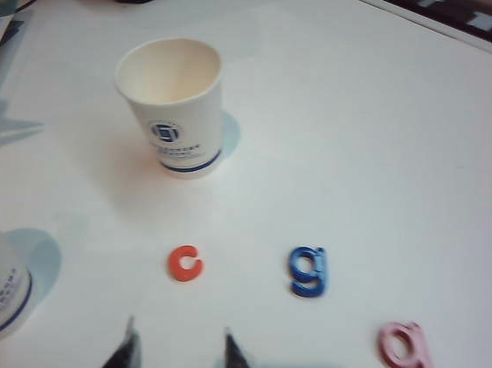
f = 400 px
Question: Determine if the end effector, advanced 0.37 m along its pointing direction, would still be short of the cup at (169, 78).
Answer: no

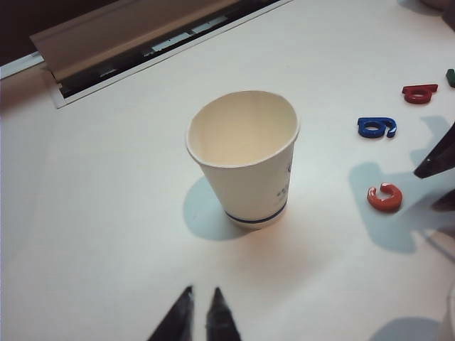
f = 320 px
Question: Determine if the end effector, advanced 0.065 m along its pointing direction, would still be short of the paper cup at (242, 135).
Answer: yes

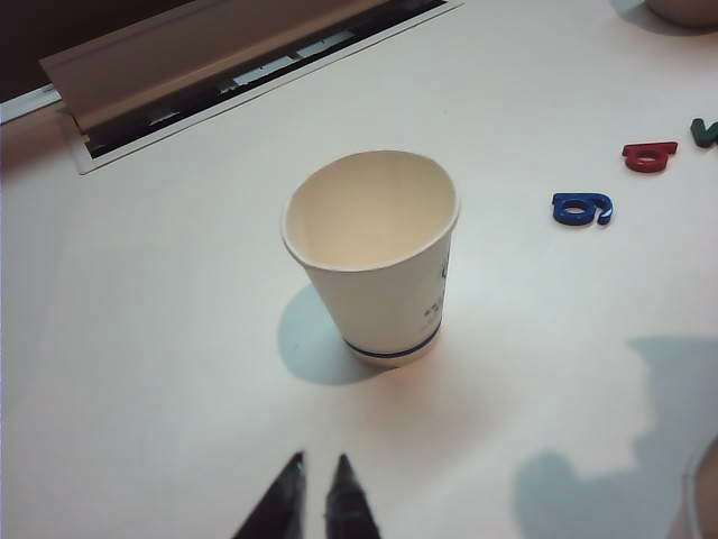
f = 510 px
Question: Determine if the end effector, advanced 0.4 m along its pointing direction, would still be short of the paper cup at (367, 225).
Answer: no

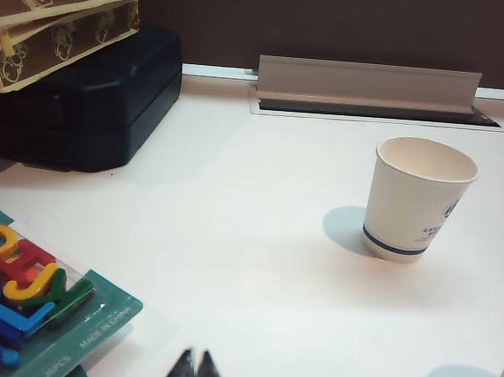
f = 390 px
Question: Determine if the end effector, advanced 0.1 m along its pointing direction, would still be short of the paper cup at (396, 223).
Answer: yes

